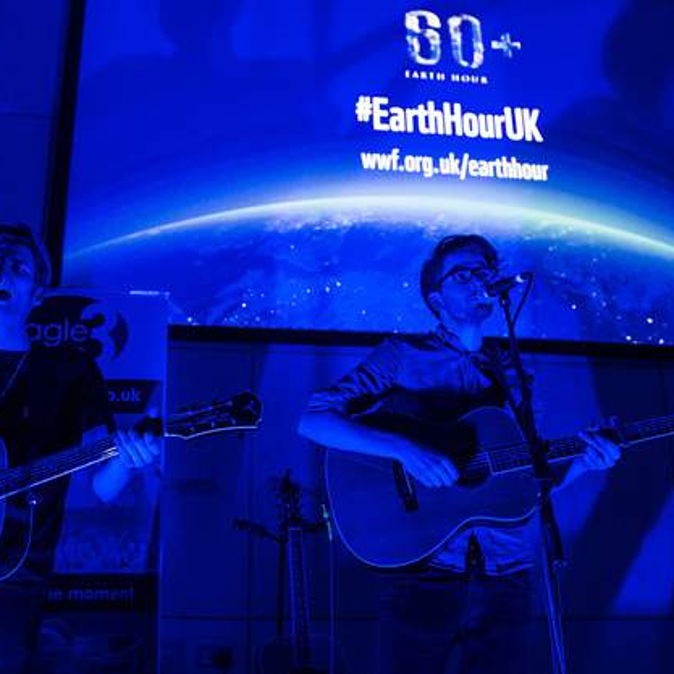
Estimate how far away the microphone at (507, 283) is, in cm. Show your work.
Opposite edges: (487, 289), (533, 277)
Real size across the line of sight ≈ 13.2 cm
Size in the image = √((533 − 487)² + (289 − 277)²) = 48 px
Focal length ≈ 910 px
Depth = focal length × real size ÷ size in the image = 910 × 13.2 ÷ 48 = 250.2 cm
